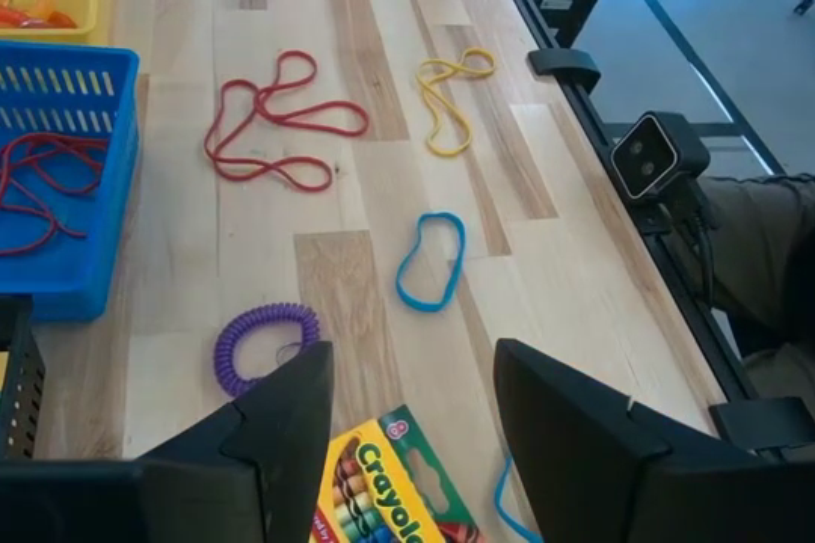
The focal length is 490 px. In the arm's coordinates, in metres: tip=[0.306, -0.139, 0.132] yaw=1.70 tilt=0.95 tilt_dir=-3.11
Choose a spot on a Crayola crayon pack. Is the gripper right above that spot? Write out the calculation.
Crayola crayon pack: pixel (378, 507)
Going straight down, the gripper lands at: (362, 484)
Error right in the picture ≈ 0.007 m
Error up in the picture ≈ -0.009 m
Picture right, in the arm's axes = (cos(yaw), sin(yaw)) = (cos(1.70), sin(1.70)) = (-0.129, 0.992)
Picture up, in the arm's axes = (-sin(yaw), cos(yaw)) = (-0.992, -0.129)
Move = error right × picture right + error up × picture up = 0.007 × (-0.129, 0.992) + (-0.009) × (-0.992, -0.129) = (0.008, 0.008) m
New position = tip + move = (0.306, -0.139) + (0.008, 0.008) = (0.314, -0.131) m
Length of the move = √(0.008² + 0.008²) = 0.011 m
Lined up (within 0.02 m)? 0.011 < 0.02, so yes
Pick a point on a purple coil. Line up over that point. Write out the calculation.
Purple coil: pixel (273, 314)
Going straight down, the gripper lands at: (362, 484)
Error right in the picture ≈ -0.049 m
Error up in the picture ≈ 0.084 m
Picture right, in the arm's axes = (cos(yaw), sin(yaw)) = (cos(1.70), sin(1.70)) = (-0.129, 0.992)
Picture up, in the arm's axes = (-sin(yaw), cos(yaw)) = (-0.992, -0.129)
Move = error right × picture right + error up × picture up = -0.049 × (-0.129, 0.992) + 0.084 × (-0.992, -0.129) = (-0.077, -0.059) m
New position = tip + move = (0.306, -0.139) + (-0.077, -0.059) = (0.229, -0.198) m
Length of the move = √((-0.077)² + (-0.059)²) = 0.097 m
Lined up before the move (within 0.02 m)? 0.097 ≥ 0.02, so no
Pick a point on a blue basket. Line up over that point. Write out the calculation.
Blue basket: pixel (18, 88)
Going straight down, the gripper lands at: (362, 484)
Error right in the picture ≈ -0.202 m
Error up in the picture ≈ 0.198 m
Picture right, in the arm's axes = (cos(yaw), sin(yaw)) = (cos(1.70), sin(1.70)) = (-0.129, 0.992)
Picture up, in the arm's axes = (-sin(yaw), cos(yaw)) = (-0.992, -0.129)
Move = error right × picture right + error up × picture up = -0.202 × (-0.129, 0.992) + 0.198 × (-0.992, -0.129) = (-0.170, -0.226) m
New position = tip + move = (0.306, -0.139) + (-0.170, -0.226) = (0.136, -0.365) m
Length of the move = √((-0.170)² + (-0.226)²) = 0.283 m
Lined up before the move (within 0.02 m)? 0.283 ≥ 0.02, so no
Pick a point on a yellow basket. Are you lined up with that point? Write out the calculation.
Yellow basket: pixel (92, 24)
Going straight down, the gripper lands at: (362, 484)
Error right in the picture ≈ -0.163 m
Error up in the picture ≈ 0.228 m
Picture right, in the arm's axes = (cos(yaw), sin(yaw)) = (cos(1.70), sin(1.70)) = (-0.129, 0.992)
Picture up, in the arm's axes = (-sin(yaw), cos(yaw)) = (-0.992, -0.129)
Move = error right × picture right + error up × picture up = -0.163 × (-0.129, 0.992) + 0.228 × (-0.992, -0.129) = (-0.205, -0.191) m
New position = tip + move = (0.306, -0.139) + (-0.205, -0.191) = (0.101, -0.330) m
Length of the move = √((-0.205)² + (-0.191)²) = 0.280 m
Lined up (within 0.02 m)? 0.280 ≥ 0.02, so no
